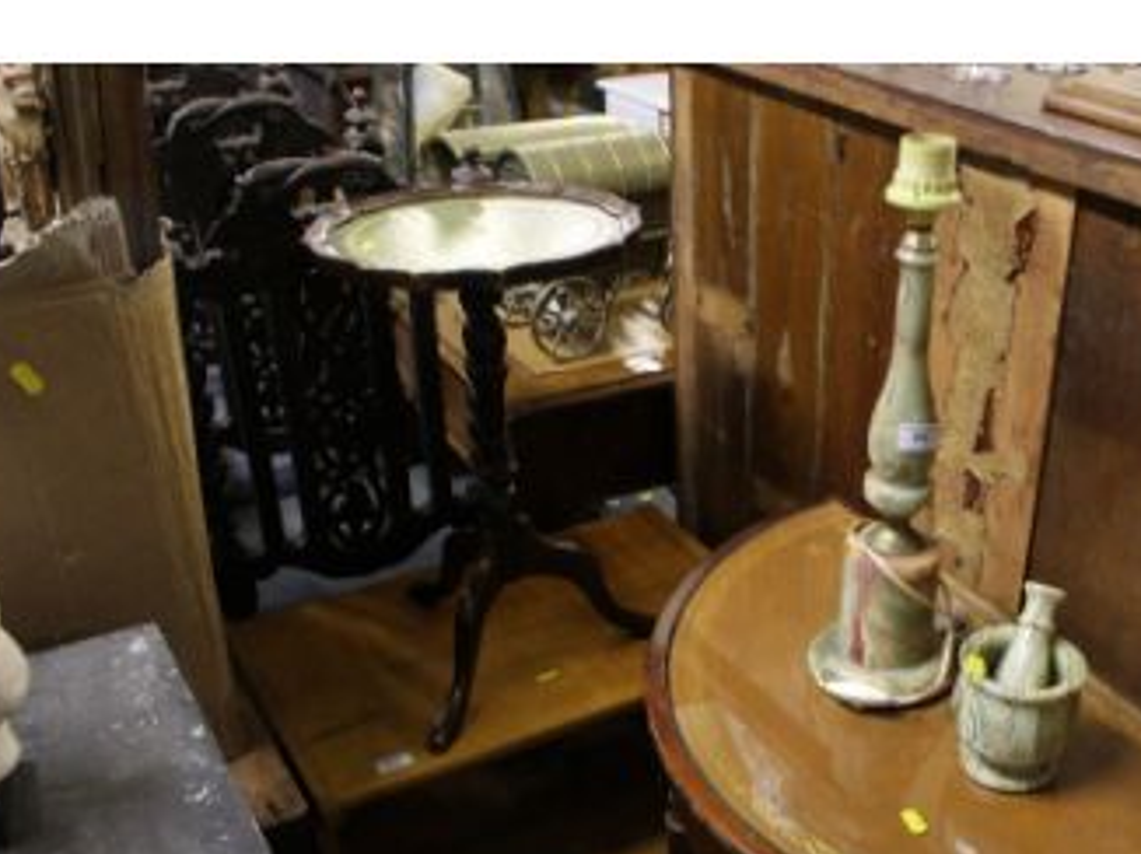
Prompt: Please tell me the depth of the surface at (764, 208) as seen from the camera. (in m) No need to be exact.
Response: About 1.75 metres

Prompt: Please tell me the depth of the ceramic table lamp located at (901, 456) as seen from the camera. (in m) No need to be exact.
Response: About 1.39 metres

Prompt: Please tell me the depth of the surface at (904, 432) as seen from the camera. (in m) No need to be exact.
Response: About 1.39 metres

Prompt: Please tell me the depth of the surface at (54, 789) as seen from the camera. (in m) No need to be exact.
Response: About 1.39 metres

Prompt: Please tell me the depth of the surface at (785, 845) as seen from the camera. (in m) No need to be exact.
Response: About 1.33 metres

